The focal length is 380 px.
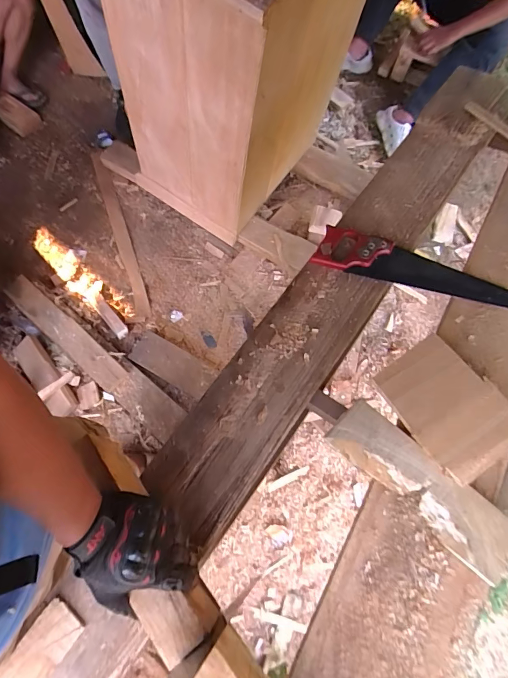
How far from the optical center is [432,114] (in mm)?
851

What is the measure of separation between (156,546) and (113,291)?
118.8 centimetres

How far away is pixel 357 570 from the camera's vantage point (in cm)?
57.2

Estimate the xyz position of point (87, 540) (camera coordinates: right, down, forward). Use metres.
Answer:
(-0.185, 0.224, 0.431)

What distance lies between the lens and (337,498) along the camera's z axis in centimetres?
131.2

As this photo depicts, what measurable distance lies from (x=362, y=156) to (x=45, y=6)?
1606 mm

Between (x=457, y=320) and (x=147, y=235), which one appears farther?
(x=147, y=235)

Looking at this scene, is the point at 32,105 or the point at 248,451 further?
the point at 32,105

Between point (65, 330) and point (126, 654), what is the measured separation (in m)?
1.026

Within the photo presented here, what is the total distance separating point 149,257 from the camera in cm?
153.3

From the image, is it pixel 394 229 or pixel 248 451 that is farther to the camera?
pixel 394 229

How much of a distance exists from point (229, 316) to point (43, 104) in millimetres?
1423

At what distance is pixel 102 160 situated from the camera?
1.621m

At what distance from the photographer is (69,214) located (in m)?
1.597

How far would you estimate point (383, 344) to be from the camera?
134.2 cm

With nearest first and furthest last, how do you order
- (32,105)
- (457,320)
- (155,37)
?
(457,320), (155,37), (32,105)

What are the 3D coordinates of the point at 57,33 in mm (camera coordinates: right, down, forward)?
(-917, -1430, 1740)

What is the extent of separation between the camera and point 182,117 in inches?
41.30

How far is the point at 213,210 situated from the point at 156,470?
987 mm

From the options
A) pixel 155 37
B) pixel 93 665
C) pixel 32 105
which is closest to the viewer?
pixel 93 665

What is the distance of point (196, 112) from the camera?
100.2cm

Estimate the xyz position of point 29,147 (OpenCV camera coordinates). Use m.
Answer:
(-1.037, -0.888, 1.736)

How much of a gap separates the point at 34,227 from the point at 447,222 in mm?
1758
